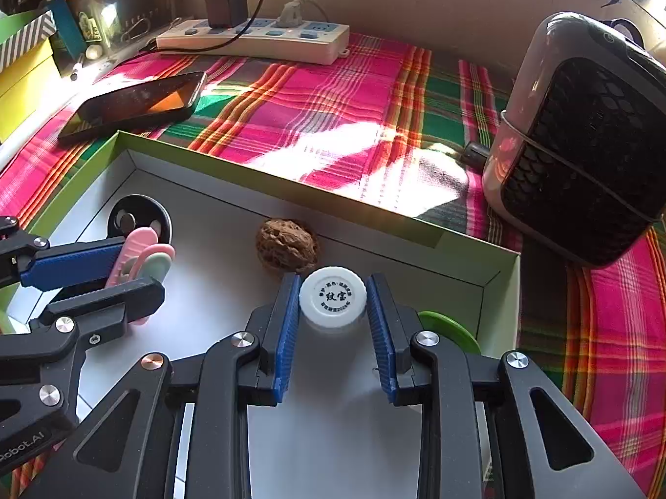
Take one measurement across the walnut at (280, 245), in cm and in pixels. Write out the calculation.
True size ≈ 2.8 cm
Endpoints: (256, 244), (318, 247)
Apparent size = √((318 - 256)² + (247 - 244)²) = 62 px
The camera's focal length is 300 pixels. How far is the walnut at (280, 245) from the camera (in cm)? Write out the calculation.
Depth = focal length × true size / apparent size = 300 × 2.8 / 62 = 13.5 cm
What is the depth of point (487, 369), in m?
0.068
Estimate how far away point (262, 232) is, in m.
0.130
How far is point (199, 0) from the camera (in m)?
0.430
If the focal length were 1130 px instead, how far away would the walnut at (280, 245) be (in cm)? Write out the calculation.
Depth = focal length × true size / apparent size = 1130 × 2.8 / 62 = 51.0 cm
